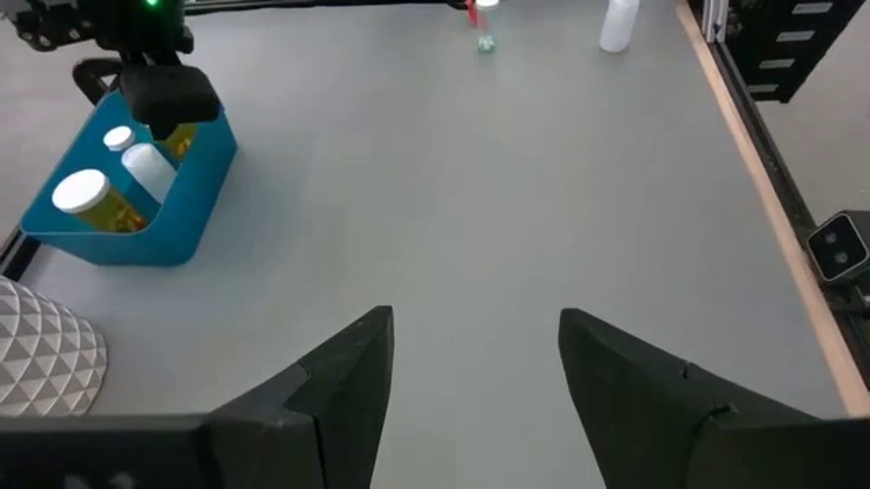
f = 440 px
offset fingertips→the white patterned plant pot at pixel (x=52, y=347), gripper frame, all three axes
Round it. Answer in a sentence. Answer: It's 29 centimeters left, 12 centimeters down and 17 centimeters forward.
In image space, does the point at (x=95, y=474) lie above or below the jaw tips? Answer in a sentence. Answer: In the photo, the point at (x=95, y=474) is below the jaw tips.
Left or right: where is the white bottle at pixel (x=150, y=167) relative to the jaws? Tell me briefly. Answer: My answer: left.
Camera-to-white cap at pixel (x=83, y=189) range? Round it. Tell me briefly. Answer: About 38 centimeters.
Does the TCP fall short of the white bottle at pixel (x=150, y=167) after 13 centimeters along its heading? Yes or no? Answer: Yes
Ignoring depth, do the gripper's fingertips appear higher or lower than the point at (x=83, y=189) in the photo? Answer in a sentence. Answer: The gripper's fingertips are lower in the photo.
